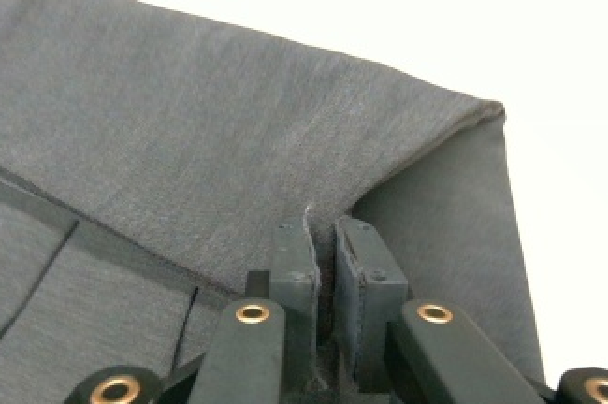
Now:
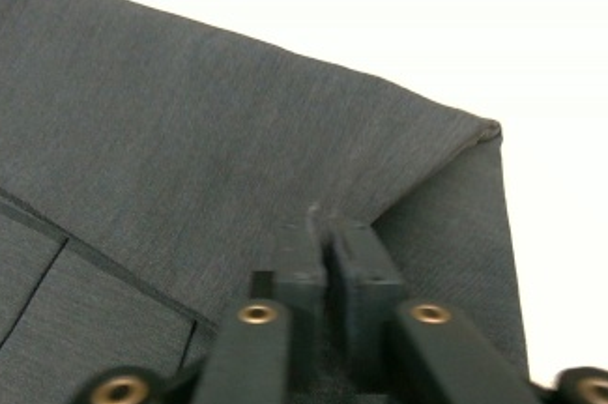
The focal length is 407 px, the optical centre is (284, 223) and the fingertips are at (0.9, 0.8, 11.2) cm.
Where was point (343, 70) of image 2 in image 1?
[342, 55]
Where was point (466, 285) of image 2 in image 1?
[469, 261]
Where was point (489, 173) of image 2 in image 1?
[491, 151]
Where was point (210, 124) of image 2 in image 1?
[217, 106]
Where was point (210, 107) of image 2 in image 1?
[217, 91]
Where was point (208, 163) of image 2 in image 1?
[214, 141]
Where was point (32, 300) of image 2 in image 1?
[45, 277]
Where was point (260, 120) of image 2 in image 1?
[266, 101]
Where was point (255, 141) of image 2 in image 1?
[261, 120]
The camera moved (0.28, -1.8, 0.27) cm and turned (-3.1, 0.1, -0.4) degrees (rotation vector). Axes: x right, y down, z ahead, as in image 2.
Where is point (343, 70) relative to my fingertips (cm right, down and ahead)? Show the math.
In image 1: (342, 55)
Lens distortion: small
Corrected for the turn = (342, 55) rotated by (3.1, -0.1, 0.4) degrees = (344, 29)
Disparity in y = 29 − 70 = -41 px
Pixels from centre = 29 − 223 = -194 px
Depth = (focal length × move down − pixels from centre × move ahead) ÷ disparity = (407 × (-1.8) − (-194) × 0.27) ÷ (-41) = (-732.6 − (-52.38)) ÷ (-41) = -680.22 ÷ (-41) = 16.6 cm
Right of the camera = (x − centre x) × depth ÷ focal length = (343 − 284) × 16.6 ÷ 407 = 2.4 cm
Down from the camera = (y − centre y) × depth ÷ focal length = (70 − 223) × 16.6 ÷ 407 = -6.2 cm
Offset = (right, down, depth) − fingertips = (2.4, -6.2, 16.6) − (0.9, 0.8, 11.2) = (1.5, -7.0, 5.4) cm
Is that point where the fingertips would close? no
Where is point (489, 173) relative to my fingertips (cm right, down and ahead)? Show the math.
In image 1: (491, 151)
Lens distortion: small
Corrected for the turn = (491, 151) rotated by (3.1, -0.1, 0.4) degrees = (493, 130)
Disparity in y = 130 − 173 = -43 px
Pixels from centre = 130 − 223 = -93 px
Depth = (focal length × move down − pixels from centre × move ahead) ÷ disparity = (407 × (-1.8) − (-93) × 0.27) ÷ (-43) = (-732.6 − (-25.11)) ÷ (-43) = -707.49 ÷ (-43) = 16.5 cm
Right of the camera = (x − centre x) × depth ÷ focal length = (489 − 284) × 16.5 ÷ 407 = 8.3 cm
Down from the camera = (y − centre y) × depth ÷ focal length = (173 − 223) × 16.5 ÷ 407 = -2.0 cm
Offset = (right, down, depth) − fingertips = (8.3, -2.0, 16.5) − (0.9, 0.8, 11.2) = (7.4, -2.8, 5.3) cm
Is that point where the fingertips would close? no
